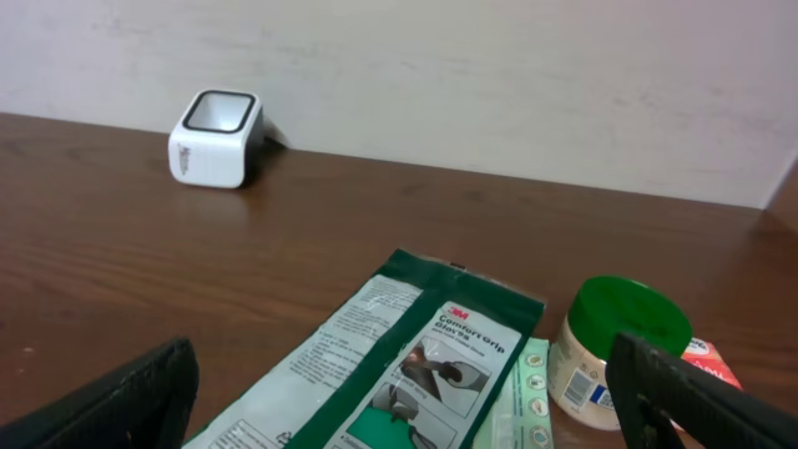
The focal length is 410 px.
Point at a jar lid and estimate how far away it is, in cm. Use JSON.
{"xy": [616, 306], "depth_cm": 25.2}
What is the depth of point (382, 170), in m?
0.591
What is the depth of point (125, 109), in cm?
61.1
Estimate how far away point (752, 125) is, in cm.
55.9
